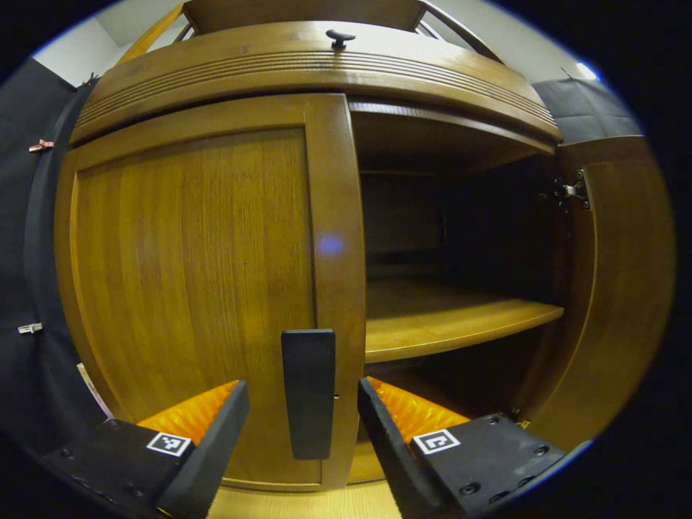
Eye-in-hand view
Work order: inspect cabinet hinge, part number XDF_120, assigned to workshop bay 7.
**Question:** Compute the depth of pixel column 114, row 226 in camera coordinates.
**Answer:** Its depth is about 130 mm.

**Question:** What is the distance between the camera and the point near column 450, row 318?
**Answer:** Roughly 255 mm.

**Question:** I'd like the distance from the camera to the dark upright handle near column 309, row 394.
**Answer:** The dark upright handle near column 309, row 394 sits about 127 mm away.

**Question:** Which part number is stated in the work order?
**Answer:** XDF_120

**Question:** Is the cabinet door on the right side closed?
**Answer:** No, the door on the right side is open.

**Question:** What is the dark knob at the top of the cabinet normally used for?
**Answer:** Pulling the drawer open

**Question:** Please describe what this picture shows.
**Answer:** The picture shows a wooden cabinet with a drawer above two doors, one closed and one open, viewed from behind a gripper with two orange-padded fingers.

